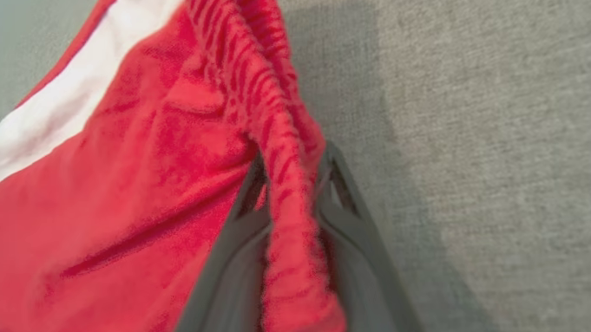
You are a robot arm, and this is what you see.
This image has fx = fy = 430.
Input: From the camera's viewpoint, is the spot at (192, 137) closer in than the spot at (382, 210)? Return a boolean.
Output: False
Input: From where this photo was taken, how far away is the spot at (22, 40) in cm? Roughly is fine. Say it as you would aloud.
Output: Thirty-five centimetres
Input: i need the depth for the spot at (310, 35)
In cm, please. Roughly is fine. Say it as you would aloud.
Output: Fifteen centimetres
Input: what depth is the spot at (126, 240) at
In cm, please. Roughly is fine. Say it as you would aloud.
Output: Fourteen centimetres
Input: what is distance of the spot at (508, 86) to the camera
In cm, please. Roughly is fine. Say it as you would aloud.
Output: Eleven centimetres
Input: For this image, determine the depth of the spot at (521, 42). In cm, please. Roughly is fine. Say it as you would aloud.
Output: Eleven centimetres
